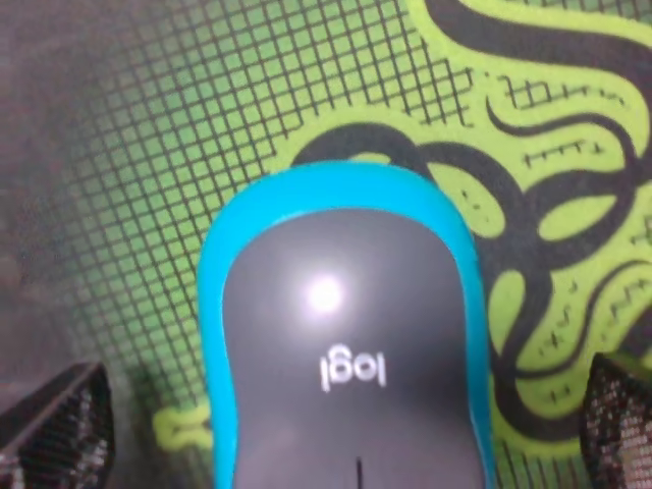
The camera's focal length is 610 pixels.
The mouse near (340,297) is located 26 mm from the end effector's fingertips.
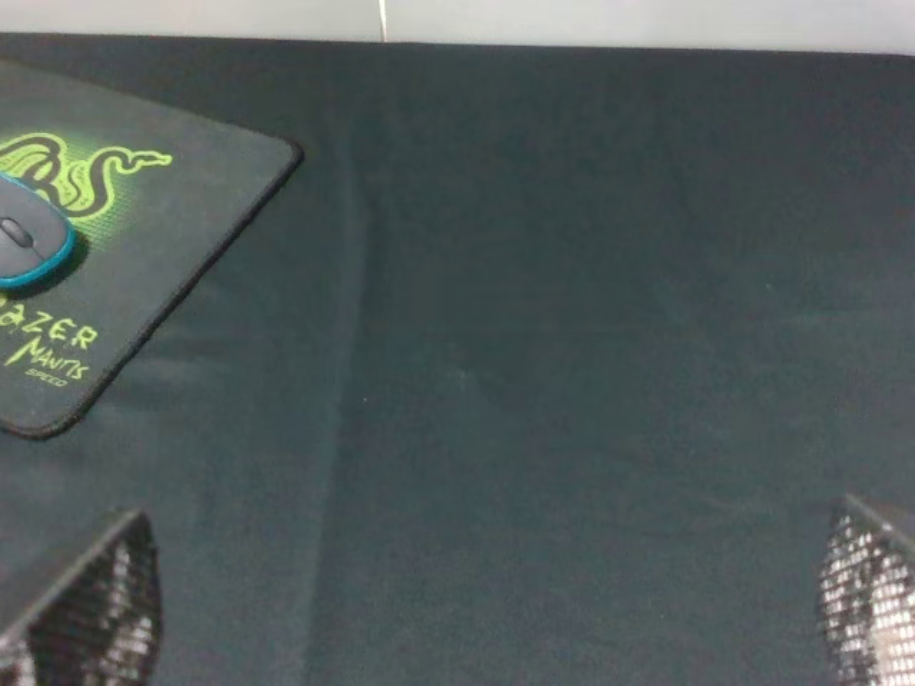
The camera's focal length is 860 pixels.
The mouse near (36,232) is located 438 mm from the end effector's fingertips.
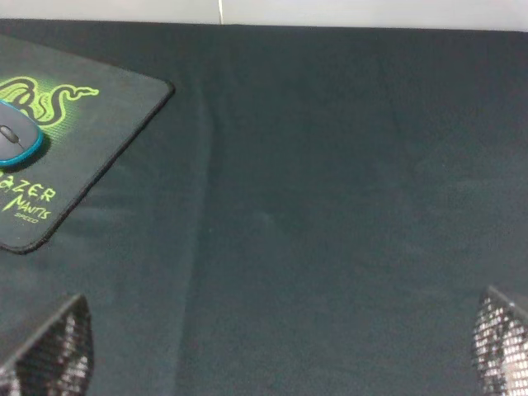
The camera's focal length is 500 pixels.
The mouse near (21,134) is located 438 mm from the end effector's fingertips.
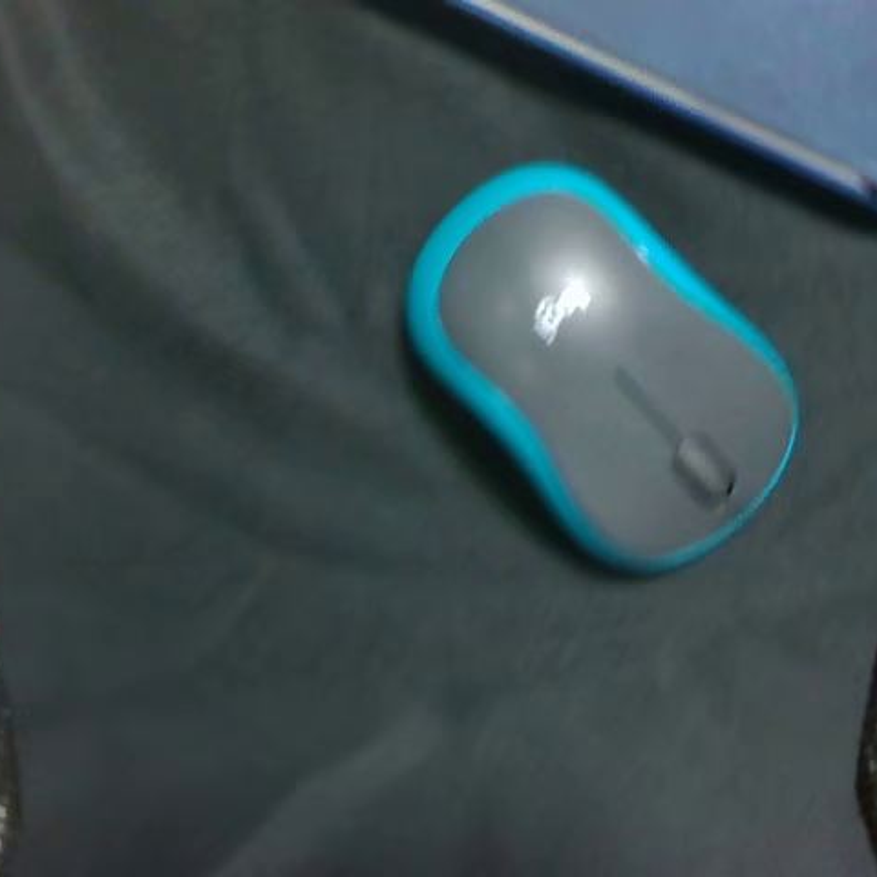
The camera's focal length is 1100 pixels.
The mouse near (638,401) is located 130 mm from the end effector's fingertips.
